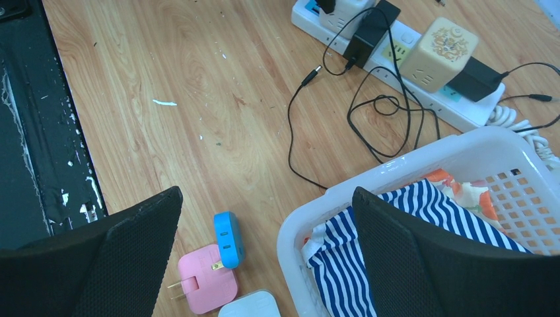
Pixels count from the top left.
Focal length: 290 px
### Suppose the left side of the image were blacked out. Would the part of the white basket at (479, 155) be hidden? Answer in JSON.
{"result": "no"}

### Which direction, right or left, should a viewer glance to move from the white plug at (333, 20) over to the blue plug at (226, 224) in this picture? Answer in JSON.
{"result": "left"}

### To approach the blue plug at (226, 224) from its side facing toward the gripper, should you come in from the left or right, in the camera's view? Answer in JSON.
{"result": "right"}

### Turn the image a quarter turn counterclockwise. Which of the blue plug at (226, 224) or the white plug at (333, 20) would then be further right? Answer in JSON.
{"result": "the blue plug"}

